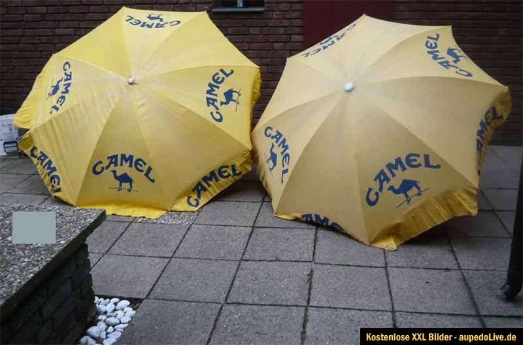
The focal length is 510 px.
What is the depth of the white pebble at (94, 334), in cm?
317.0
